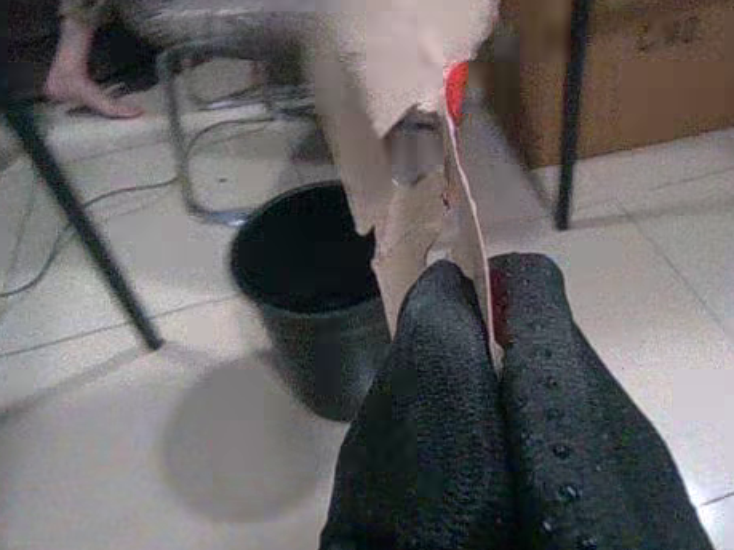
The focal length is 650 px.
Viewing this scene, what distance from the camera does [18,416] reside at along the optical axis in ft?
3.217

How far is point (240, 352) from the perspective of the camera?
100.1 cm

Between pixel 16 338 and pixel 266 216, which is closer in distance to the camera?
pixel 266 216

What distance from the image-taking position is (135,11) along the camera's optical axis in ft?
3.078

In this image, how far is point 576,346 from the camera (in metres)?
0.071

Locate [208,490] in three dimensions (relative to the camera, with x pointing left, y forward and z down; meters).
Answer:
(0.199, 0.866, 0.273)

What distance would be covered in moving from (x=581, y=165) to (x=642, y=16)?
0.961 feet

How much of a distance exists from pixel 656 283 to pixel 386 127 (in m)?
0.981

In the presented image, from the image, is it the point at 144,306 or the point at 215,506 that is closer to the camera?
the point at 215,506

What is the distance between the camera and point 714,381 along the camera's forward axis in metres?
0.860

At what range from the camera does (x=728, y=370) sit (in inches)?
34.16

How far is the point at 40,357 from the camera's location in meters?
1.049

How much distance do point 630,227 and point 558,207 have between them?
13.4 centimetres

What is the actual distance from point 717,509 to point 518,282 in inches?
32.24

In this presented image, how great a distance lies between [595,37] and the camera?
1.015m

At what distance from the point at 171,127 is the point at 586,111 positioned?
28.09 inches

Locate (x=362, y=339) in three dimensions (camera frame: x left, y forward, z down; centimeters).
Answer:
(0.3, 76.2, 7.4)

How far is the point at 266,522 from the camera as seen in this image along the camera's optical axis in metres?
0.828

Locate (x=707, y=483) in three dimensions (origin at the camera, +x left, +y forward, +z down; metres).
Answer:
(-0.415, 0.771, 0.254)

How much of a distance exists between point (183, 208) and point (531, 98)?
2.209 feet
